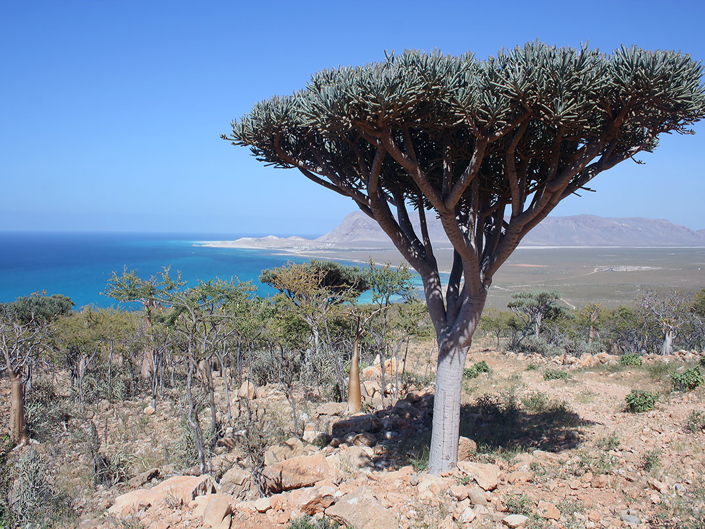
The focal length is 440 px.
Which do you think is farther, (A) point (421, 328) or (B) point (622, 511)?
(A) point (421, 328)

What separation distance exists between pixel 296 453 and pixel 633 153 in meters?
7.08

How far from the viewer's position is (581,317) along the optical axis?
28.5 meters

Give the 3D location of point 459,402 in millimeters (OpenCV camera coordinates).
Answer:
(1582, 2031, 6391)

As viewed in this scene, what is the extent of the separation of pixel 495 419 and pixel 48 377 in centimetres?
1631

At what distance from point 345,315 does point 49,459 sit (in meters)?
7.96

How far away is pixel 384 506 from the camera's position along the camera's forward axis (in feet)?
17.9

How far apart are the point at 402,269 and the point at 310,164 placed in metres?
8.97

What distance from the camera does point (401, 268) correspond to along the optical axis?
49.5ft

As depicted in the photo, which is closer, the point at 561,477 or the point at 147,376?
the point at 561,477

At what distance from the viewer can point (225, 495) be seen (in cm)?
589

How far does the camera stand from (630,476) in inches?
234

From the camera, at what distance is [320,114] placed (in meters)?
5.15

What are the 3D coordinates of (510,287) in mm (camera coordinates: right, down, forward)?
(25023, 3710, 68380)

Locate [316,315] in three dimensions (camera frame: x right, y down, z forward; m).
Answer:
(-1.15, 1.67, 14.24)

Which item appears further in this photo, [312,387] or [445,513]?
[312,387]

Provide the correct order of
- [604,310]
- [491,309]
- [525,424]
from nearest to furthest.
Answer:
[525,424], [604,310], [491,309]

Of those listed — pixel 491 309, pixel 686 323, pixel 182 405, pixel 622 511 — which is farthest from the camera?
pixel 491 309

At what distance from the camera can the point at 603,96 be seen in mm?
4943

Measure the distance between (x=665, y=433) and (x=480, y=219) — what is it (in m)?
5.15

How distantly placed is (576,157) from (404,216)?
2630 millimetres

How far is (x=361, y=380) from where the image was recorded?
45.5 feet

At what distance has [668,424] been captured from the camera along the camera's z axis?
7.97 m
